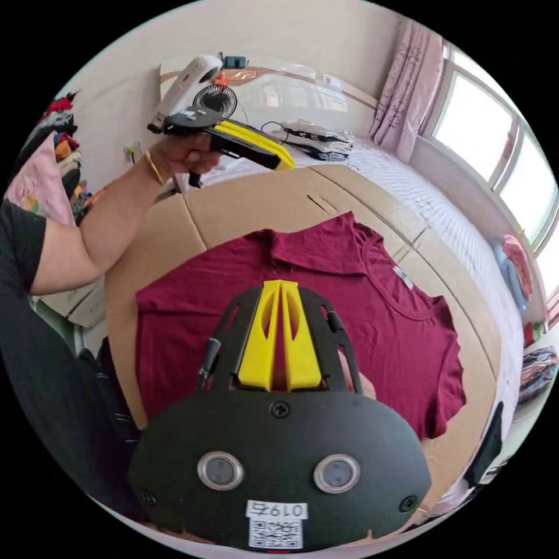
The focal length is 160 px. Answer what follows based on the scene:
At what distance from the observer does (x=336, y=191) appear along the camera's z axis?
1.800 feet

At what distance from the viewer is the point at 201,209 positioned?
0.408 meters

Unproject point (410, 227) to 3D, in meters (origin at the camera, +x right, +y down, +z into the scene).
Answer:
(0.520, -0.223, 0.505)

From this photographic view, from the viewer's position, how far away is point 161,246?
1.086 ft

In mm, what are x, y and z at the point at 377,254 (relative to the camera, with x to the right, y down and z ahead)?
(260, -77, 387)

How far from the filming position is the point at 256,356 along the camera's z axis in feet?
0.225

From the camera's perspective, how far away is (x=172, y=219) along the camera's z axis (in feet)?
1.244

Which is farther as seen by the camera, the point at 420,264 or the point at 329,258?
the point at 420,264

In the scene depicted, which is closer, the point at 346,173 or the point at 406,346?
the point at 406,346

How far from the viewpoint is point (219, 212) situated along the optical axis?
408mm

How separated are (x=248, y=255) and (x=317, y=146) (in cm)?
86.9

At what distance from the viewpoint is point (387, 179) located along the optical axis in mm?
817

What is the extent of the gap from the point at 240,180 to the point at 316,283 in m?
0.467

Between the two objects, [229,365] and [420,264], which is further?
[420,264]

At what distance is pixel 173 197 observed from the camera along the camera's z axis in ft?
1.418

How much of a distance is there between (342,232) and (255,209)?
0.244 metres

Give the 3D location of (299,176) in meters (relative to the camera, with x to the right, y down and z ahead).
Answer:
(0.079, -0.431, 0.578)

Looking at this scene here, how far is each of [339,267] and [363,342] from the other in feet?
0.531

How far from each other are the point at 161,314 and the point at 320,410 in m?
0.308

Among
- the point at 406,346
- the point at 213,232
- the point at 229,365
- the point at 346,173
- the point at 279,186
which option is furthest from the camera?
the point at 346,173

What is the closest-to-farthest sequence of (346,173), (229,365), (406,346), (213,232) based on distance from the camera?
(229,365)
(406,346)
(213,232)
(346,173)

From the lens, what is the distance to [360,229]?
427mm

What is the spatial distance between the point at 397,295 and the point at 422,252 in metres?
0.287
